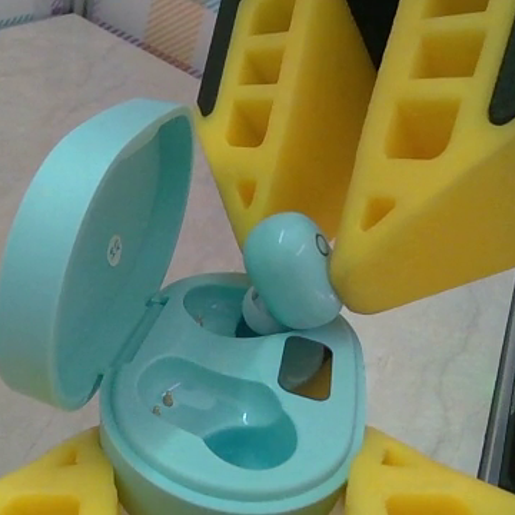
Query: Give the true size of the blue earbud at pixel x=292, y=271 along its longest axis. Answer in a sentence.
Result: Measured along its longest side, the blue earbud at pixel x=292, y=271 is about 20 mm.
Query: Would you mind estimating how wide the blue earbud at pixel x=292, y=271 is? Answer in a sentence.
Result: The real-world width of the blue earbud at pixel x=292, y=271 is close to 13 mm.
